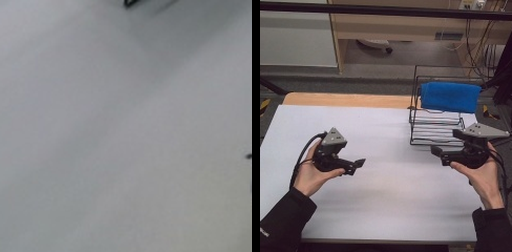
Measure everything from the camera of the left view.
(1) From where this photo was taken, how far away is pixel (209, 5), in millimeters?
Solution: The camera is 344 mm from pixel (209, 5).
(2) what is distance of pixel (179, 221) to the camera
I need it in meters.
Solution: 0.221 m from the camera.
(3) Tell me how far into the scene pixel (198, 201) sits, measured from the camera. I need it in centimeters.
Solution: Depth: 23.0 cm.
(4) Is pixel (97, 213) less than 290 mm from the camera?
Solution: Yes
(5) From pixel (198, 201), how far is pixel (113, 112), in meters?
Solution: 0.082 m
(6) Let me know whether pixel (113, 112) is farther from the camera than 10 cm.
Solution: Yes
